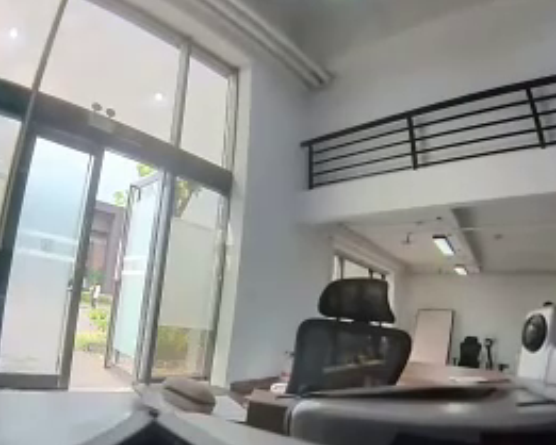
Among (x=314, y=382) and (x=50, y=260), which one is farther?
(x=50, y=260)

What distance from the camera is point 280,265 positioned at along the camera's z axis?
4.243 m

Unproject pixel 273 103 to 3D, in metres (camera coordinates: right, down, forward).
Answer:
(0.000, -1.658, 4.552)

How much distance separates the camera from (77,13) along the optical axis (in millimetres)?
2645

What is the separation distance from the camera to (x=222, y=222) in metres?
3.892

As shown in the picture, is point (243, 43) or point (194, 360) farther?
point (243, 43)

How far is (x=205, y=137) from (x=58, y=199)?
6.638ft

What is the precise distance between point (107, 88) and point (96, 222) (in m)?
1.411

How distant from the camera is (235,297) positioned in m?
3.559

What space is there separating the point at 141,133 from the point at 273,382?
3.338m

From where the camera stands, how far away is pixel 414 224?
504.4 cm

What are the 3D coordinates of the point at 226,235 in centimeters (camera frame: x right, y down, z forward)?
(-59.3, 15.0, 385.1)

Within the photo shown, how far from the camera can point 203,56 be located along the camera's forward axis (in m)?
4.010

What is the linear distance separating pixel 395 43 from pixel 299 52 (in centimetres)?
140.8

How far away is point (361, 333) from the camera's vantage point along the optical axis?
1347 mm

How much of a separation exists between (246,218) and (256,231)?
0.747ft

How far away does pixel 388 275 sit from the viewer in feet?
22.794

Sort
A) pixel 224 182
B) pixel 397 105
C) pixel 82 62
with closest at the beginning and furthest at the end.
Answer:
1. pixel 82 62
2. pixel 224 182
3. pixel 397 105

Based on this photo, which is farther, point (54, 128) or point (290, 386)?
point (54, 128)

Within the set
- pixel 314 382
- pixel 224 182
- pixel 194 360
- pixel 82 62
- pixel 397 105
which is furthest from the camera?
pixel 397 105

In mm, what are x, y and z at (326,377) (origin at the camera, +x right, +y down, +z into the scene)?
(233, 631, 1315)

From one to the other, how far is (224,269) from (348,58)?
3.707 meters

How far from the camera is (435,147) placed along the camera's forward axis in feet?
13.402
